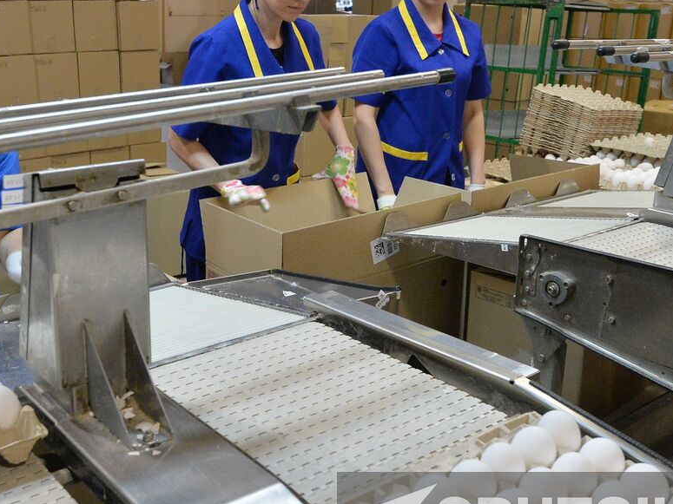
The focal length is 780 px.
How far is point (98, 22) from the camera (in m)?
4.566
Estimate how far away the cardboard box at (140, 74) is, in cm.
481.6
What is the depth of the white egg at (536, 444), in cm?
84.1
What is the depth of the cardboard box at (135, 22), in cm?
472.3
